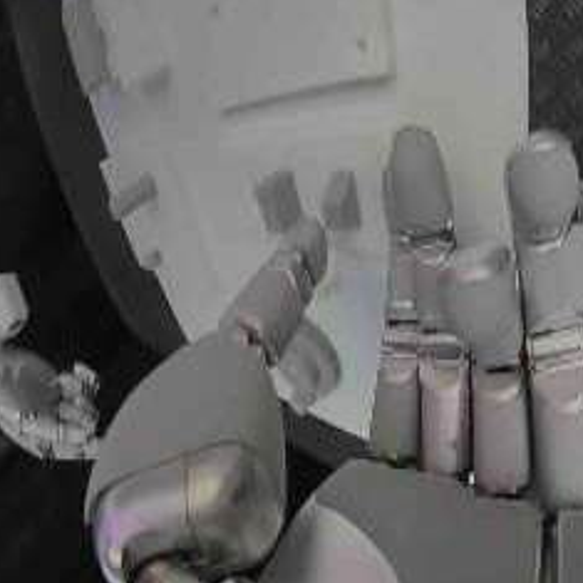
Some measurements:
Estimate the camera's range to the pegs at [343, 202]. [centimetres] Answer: Approx. 13.3cm.
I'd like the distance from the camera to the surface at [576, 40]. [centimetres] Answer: Approx. 6.8cm.
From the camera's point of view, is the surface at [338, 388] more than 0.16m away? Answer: Yes.
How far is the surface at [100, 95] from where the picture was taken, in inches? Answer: Approx. 11.2in.
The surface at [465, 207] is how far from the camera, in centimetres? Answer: Approx. 12.2cm.
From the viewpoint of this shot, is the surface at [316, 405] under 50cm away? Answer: Yes.
